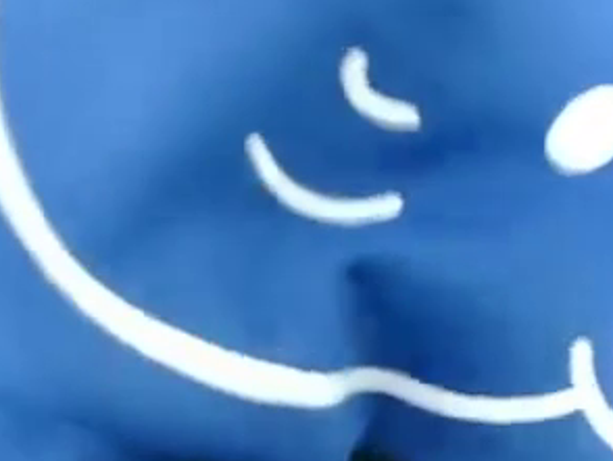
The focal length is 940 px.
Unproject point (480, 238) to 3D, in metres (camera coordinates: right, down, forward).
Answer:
(0.021, 0.001, 0.115)

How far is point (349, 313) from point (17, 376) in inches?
1.62

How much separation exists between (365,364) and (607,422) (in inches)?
1.31

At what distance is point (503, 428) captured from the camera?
0.122 m

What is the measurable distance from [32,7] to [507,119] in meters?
0.055

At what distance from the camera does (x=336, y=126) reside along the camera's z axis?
11.3cm

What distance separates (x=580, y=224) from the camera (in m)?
0.116

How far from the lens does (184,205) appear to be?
0.373ft

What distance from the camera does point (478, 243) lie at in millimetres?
115

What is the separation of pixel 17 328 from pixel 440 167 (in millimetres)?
55

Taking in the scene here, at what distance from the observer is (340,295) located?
0.385ft

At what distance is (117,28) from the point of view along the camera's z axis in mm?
108

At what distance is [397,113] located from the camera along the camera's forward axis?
4.46 inches

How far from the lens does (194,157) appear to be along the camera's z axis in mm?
112

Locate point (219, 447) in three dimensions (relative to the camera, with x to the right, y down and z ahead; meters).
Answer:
(-0.011, 0.028, 0.119)

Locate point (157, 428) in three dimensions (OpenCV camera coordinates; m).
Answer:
(-0.019, 0.025, 0.118)

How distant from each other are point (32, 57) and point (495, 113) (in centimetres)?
5.3

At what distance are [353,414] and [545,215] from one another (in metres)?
0.035
